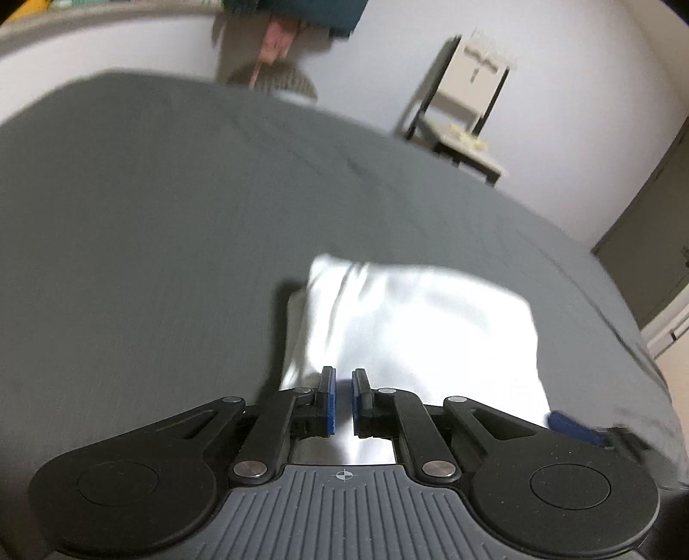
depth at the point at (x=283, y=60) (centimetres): 128
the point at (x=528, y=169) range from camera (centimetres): 180
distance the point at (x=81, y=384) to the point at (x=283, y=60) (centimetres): 171
